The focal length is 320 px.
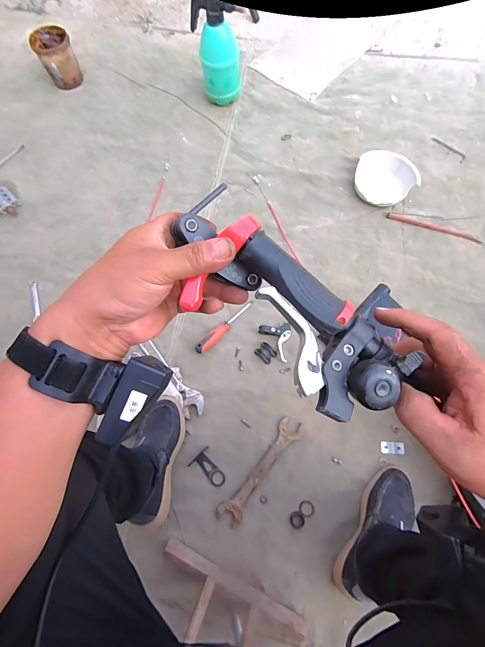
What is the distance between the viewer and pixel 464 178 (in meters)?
0.992

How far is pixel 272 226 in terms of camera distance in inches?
36.83

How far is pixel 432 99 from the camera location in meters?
1.097

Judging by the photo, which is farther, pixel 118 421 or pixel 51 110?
pixel 51 110

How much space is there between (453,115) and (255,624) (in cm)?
152.9

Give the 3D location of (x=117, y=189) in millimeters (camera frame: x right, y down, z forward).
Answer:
(-384, -409, 966)

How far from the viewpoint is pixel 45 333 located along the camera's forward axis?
0.220 m

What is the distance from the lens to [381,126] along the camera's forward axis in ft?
3.487

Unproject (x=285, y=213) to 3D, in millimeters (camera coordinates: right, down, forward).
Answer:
(129, -331, 944)

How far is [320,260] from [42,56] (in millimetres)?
1048

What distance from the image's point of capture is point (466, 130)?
1.057 m

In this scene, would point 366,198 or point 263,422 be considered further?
point 366,198

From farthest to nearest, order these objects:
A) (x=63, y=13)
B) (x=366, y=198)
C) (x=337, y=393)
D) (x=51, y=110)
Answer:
(x=63, y=13), (x=51, y=110), (x=366, y=198), (x=337, y=393)

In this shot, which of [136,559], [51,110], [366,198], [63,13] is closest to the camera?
[136,559]

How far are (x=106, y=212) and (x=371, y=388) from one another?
37.76 inches

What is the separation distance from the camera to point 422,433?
0.207 metres

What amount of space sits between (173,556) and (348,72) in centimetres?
154.7

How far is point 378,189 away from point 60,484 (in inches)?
40.06

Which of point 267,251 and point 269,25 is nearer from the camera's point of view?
point 267,251

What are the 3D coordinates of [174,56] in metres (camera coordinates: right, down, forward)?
(-0.244, -0.956, 1.128)

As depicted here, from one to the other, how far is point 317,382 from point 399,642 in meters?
0.287

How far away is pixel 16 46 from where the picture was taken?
112.3 centimetres

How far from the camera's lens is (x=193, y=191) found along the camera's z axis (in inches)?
38.01
